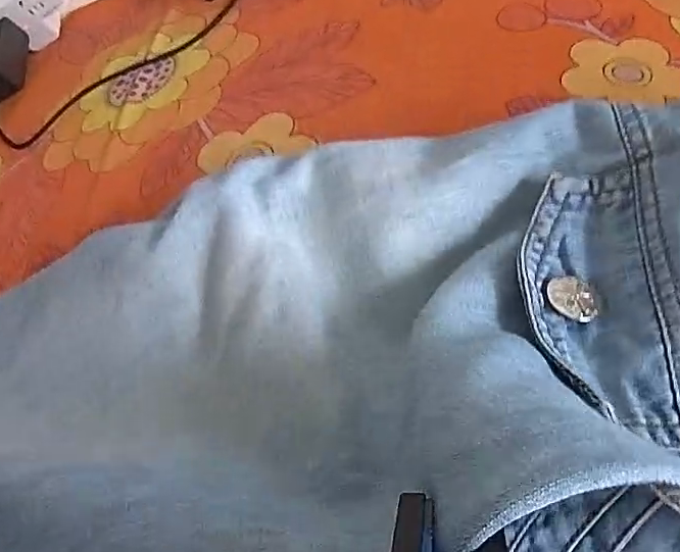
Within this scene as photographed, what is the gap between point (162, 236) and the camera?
25.7cm

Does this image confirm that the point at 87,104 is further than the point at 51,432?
Yes

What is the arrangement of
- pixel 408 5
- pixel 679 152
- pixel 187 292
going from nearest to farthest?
pixel 679 152 → pixel 187 292 → pixel 408 5

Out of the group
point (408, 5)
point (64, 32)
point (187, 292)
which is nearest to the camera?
point (187, 292)

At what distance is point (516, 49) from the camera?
327 mm

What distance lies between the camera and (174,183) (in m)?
0.334

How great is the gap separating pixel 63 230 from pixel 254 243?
168mm

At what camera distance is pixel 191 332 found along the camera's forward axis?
23.1 centimetres

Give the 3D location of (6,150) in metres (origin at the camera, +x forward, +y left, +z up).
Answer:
(0.427, 0.256, 0.102)

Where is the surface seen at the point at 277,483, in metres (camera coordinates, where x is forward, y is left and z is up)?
(0.181, 0.020, -0.061)

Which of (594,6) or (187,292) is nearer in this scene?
(187,292)

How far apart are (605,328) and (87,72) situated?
0.430 metres

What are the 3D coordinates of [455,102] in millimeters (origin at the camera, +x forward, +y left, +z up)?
(312, -57, 90)

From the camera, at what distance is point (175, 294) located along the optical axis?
243 millimetres

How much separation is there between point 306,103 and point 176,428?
0.663 ft

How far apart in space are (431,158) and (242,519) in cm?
15.2

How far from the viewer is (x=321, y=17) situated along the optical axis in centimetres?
39.3

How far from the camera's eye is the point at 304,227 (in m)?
0.242

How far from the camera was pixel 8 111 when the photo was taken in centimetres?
46.4

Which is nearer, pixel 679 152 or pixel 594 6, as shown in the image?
pixel 679 152

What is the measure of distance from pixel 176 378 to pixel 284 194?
3.28 inches

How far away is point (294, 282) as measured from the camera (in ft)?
0.746

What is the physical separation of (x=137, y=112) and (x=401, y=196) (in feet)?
0.768
